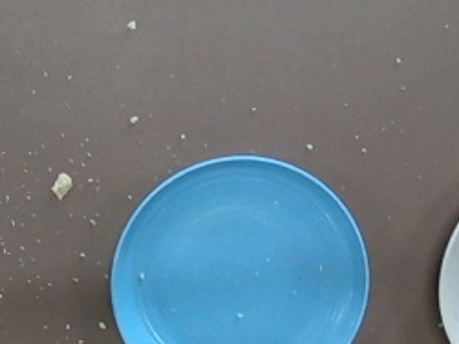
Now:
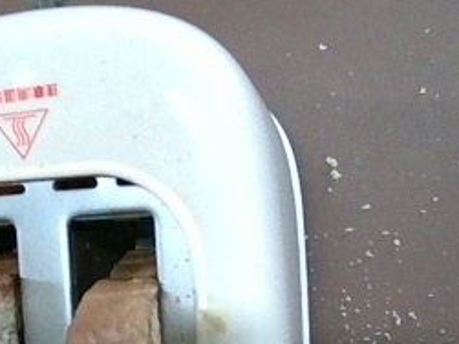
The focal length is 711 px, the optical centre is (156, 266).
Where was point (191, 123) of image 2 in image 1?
out of view
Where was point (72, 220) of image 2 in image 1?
out of view
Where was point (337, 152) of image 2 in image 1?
out of view
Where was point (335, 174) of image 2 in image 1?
out of view
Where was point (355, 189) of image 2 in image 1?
out of view
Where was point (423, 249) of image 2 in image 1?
out of view
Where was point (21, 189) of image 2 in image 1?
out of view
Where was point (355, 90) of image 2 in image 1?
out of view
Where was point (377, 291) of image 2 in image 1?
out of view
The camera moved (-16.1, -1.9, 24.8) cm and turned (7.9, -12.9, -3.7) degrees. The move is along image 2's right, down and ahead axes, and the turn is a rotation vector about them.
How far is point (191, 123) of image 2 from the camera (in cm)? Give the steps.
Match in image 1: out of view, so can't triangulate
Depth ≈ 19.0 cm
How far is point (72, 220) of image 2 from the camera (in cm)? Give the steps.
Match in image 1: out of view, so can't triangulate
Depth ≈ 20.3 cm
